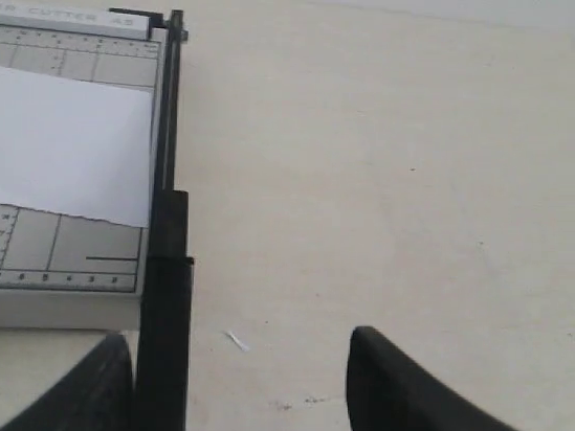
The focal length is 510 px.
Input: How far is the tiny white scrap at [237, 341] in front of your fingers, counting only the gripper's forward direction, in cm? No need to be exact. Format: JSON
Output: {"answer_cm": 13}
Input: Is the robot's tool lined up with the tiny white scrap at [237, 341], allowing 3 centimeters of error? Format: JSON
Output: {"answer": false}
